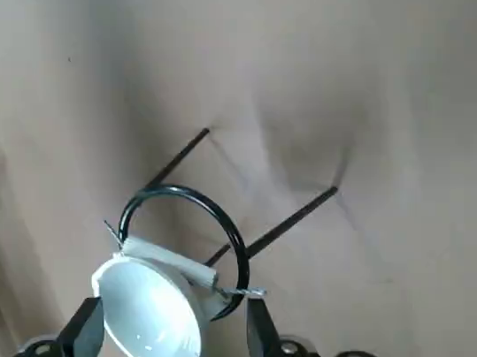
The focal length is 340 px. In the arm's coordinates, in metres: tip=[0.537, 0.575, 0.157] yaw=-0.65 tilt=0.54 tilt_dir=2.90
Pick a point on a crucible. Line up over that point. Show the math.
Crucible: pixel (149, 319)
Going straight down, the gripper lands at: (187, 298)
Error right in the image ≈ -0.024 m
Error up in the image ≈ -0.021 m
Image right, in the arm's axes = (cos(yaw), sin(yaw)) = (cos(-0.65), sin(-0.65)) = (0.796, -0.605)
Image up, in the arm's axes = (-sin(yaw), cos(yaw)) = (0.605, 0.796)
Move = error right * image right + error up * image up = -0.024 * (0.796, -0.605) + (-0.021) * (0.605, 0.796) = (-0.032, -0.002) m
New position = tip + move = (0.537, 0.575) + (-0.032, -0.002) = (0.505, 0.573) m
Distance to move = sqrt((-0.032)^2 + (-0.002)^2) = 0.032 m
Lined up to begin with (within 0.02 m)? 0.032 >= 0.02, so no
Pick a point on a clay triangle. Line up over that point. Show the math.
Clay triangle: pixel (169, 257)
Going straight down, the gripper lands at: (187, 298)
Error right in the image ≈ -0.019 m
Error up in the image ≈ 0.010 m
Image right, in the arm's axes = (cos(yaw), sin(yaw)) = (cos(-0.65), sin(-0.65)) = (0.796, -0.605)
Image up, in the arm's axes = (-sin(yaw), cos(yaw)) = (0.605, 0.796)
Move = error right * image right + error up * image up = -0.019 * (0.796, -0.605) + 0.010 * (0.605, 0.796) = (-0.009, 0.019) m
New position = tip + move = (0.537, 0.575) + (-0.009, 0.019) = (0.528, 0.594) m
Distance to move = sqrt((-0.009)^2 + 0.019^2) = 0.021 m
Lined up to begin with (within 0.02 m)? 0.021 >= 0.02, so no
